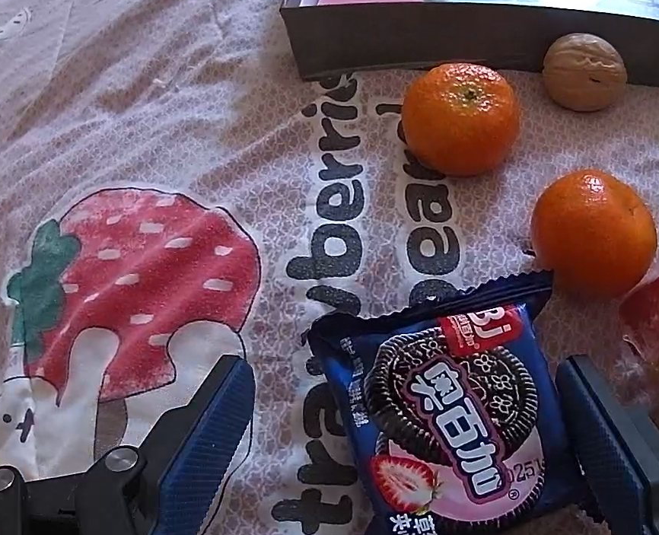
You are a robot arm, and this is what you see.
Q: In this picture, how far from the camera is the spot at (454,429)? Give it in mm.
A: 101 millimetres
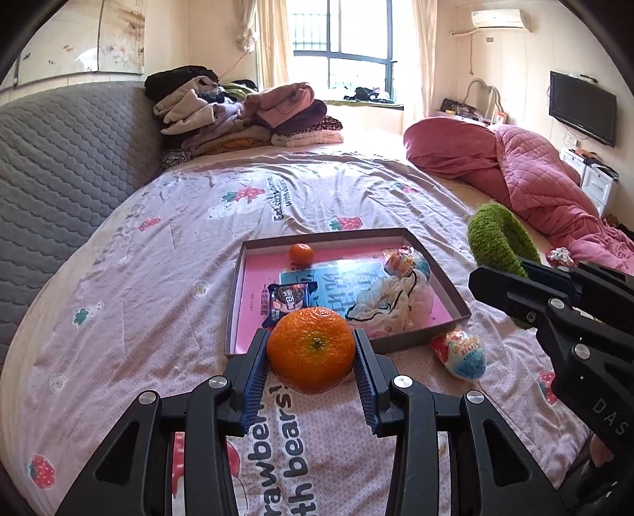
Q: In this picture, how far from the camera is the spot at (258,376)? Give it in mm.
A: 89 millimetres
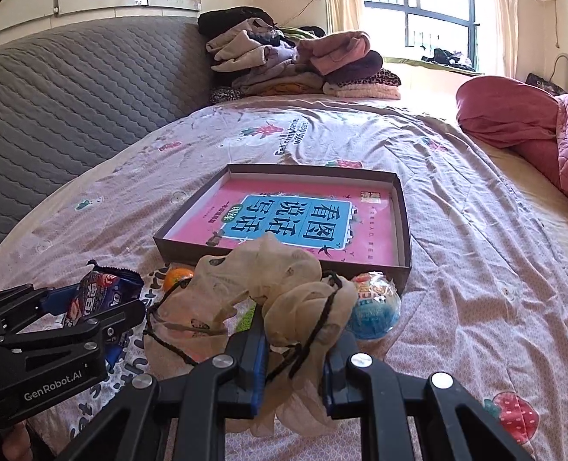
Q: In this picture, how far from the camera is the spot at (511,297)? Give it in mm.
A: 206 millimetres
